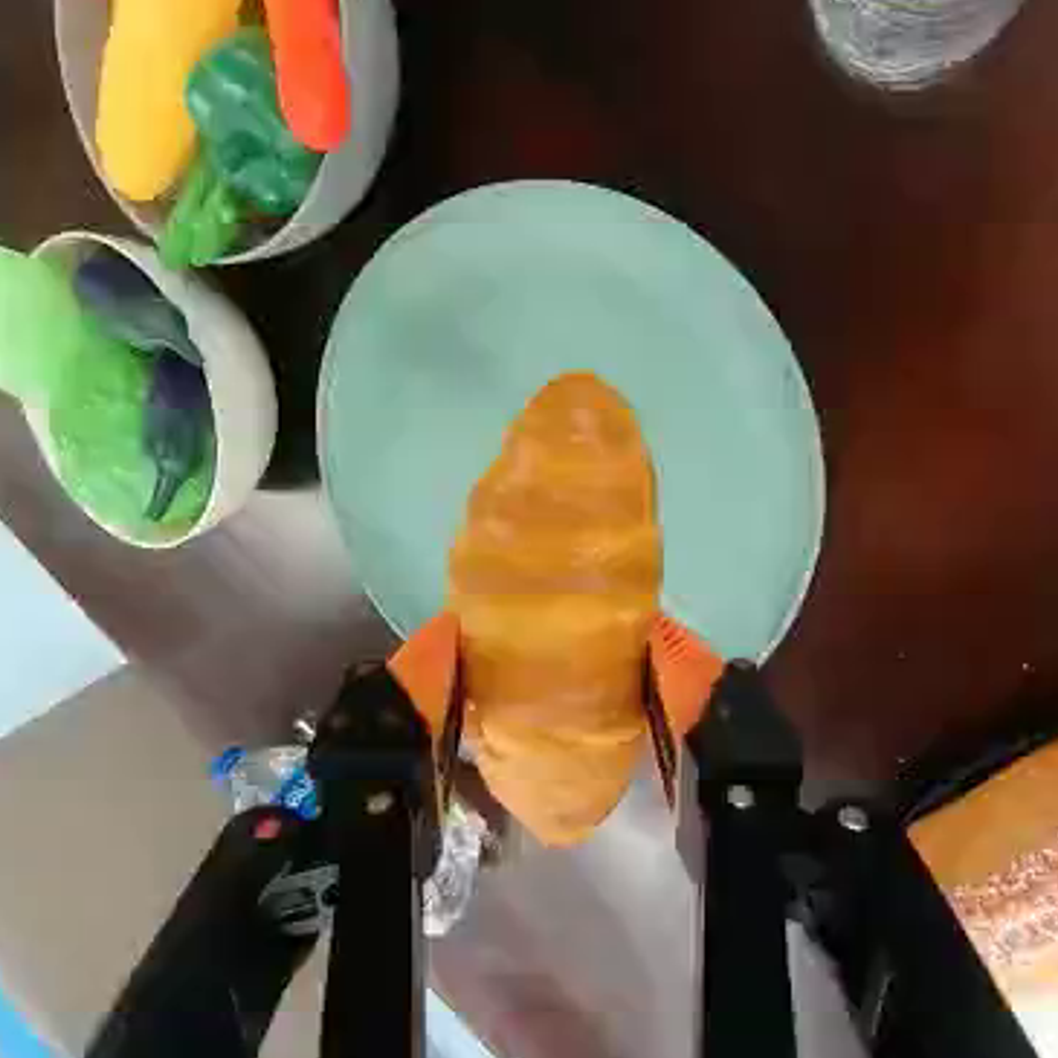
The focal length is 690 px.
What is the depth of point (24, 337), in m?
0.329
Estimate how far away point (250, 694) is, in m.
0.495
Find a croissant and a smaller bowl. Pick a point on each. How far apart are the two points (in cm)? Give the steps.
Croissant: at (555, 566), depth: about 16.3 cm
Smaller bowl: at (239, 372), depth: about 34.4 cm
Difference across the image: about 17.9 cm
Depth difference = 34.4 - 16.3 = 18.1 cm
Total distance = sqrt(difference across the image^2 + depth difference^2) = sqrt(17.9^2 + 18.1^2) = 25.5 cm
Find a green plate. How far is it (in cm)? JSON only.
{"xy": [508, 285], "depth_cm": 30.4}
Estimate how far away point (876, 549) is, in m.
0.277
